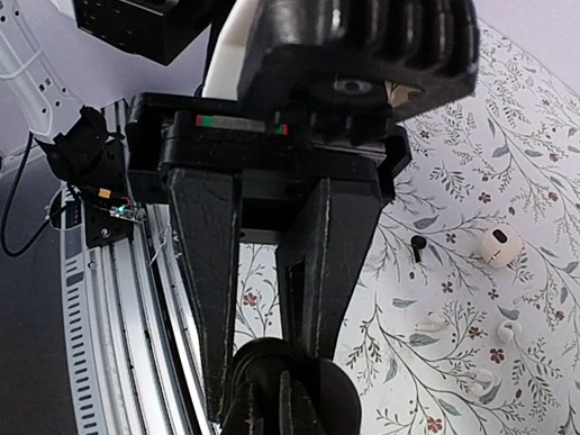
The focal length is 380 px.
The camera sees the point at (341, 300) at a depth of 11.6 cm.
The point at (209, 210) has a depth from the camera of 10.7 cm.
In camera coordinates, the point at (278, 269) has a depth of 16.2 cm.
